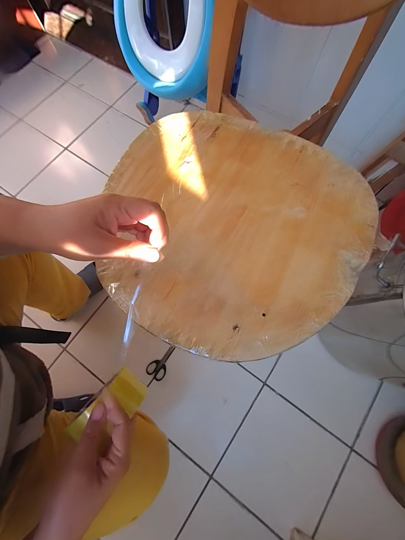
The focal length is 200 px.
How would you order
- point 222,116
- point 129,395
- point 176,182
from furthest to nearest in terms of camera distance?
point 222,116, point 176,182, point 129,395

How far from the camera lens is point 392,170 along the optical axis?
0.564m

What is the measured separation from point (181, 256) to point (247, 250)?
10.3cm

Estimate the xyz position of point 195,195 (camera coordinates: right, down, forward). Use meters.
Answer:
(-0.012, -0.128, 0.346)

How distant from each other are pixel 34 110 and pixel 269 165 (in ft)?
4.932

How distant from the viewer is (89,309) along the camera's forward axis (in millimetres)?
746

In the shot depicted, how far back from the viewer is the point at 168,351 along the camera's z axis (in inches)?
27.56

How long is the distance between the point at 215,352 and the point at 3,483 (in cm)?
35.7

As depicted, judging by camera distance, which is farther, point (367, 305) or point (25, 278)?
point (367, 305)

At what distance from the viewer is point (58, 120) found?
1.178 metres

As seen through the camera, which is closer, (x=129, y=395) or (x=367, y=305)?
(x=129, y=395)

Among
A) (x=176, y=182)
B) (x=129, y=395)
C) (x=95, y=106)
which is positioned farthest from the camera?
(x=95, y=106)

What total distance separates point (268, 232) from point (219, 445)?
65.8 centimetres

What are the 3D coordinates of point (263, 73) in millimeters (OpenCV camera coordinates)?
(212, -680, 704)

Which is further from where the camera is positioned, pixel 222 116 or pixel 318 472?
pixel 318 472

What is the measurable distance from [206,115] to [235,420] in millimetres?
803

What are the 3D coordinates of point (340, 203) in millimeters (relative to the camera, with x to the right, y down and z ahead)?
(230, -111, 339)

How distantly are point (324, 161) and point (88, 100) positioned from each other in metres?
1.300

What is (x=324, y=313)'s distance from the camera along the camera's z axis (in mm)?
284

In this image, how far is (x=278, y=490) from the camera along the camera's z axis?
24.37 inches

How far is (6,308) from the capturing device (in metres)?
0.381

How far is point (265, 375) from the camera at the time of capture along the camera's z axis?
0.656 meters

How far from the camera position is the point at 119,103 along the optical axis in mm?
1023
